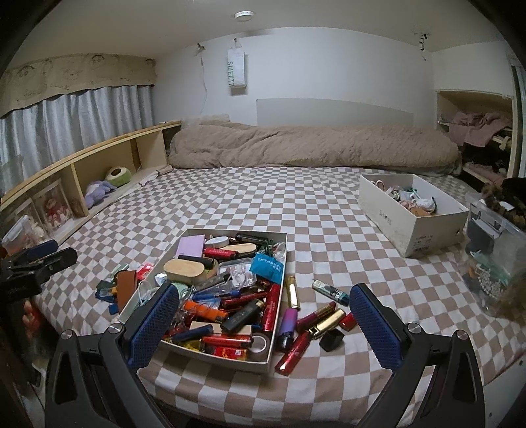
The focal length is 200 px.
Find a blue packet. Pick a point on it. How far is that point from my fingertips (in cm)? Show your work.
Where the fingertips would meet: pixel (266, 282), depth ~ 12.9 cm
Blue packet: pixel (265, 266), depth ~ 37.8 cm
Forward = object depth - fingertip depth = 37.8 - 12.9 = 24.9 cm
Right of the fingertips ~ 0.0 cm
Down from the fingertips ~ 3.9 cm
Total distance = sqrt(forward**2 + right**2 + down**2) = sqrt(24.9**2 + 0.0**2 + 3.9**2) = 25.2 cm
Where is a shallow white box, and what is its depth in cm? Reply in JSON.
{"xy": [413, 235], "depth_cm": 38.2}
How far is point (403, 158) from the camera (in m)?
0.881
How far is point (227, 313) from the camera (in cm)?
29.0
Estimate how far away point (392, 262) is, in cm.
40.7
